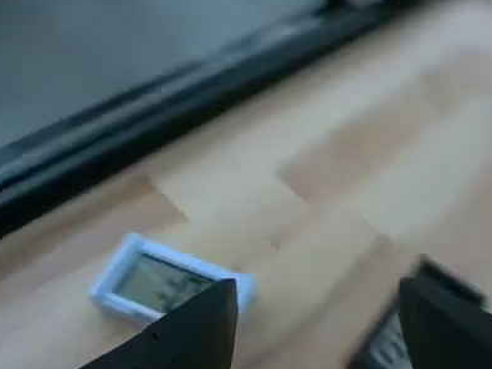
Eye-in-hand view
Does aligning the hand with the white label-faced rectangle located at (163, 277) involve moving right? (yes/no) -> no
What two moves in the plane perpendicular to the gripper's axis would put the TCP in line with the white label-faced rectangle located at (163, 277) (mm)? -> left: 62 mm, down: 26 mm
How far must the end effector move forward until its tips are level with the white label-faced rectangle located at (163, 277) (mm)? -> 58 mm
